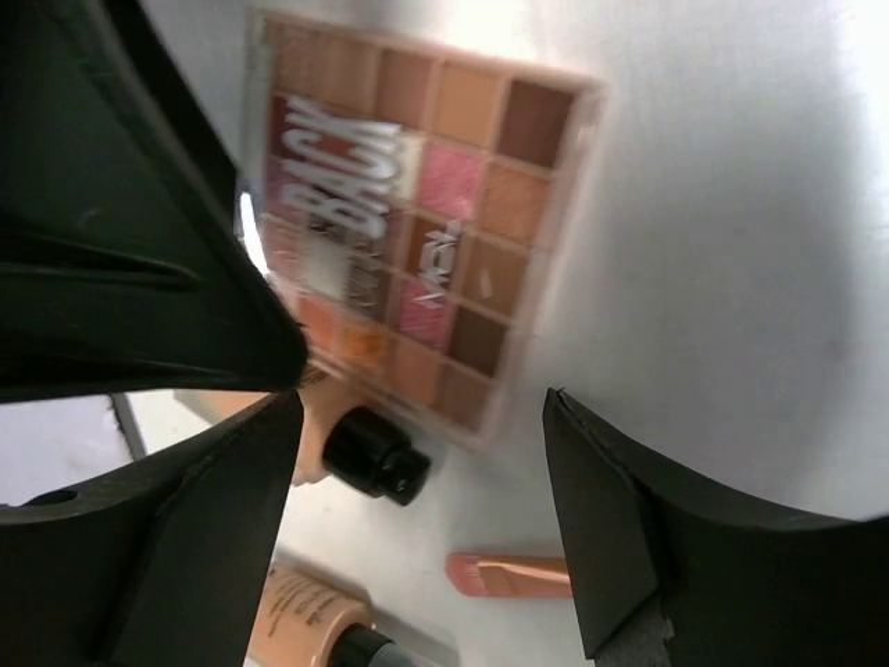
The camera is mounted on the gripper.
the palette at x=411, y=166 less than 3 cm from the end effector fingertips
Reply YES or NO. NO.
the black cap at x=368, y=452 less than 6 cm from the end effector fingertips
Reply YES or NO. YES.
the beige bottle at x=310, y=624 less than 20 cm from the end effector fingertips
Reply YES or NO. YES.
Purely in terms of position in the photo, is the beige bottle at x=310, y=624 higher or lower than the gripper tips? Lower.
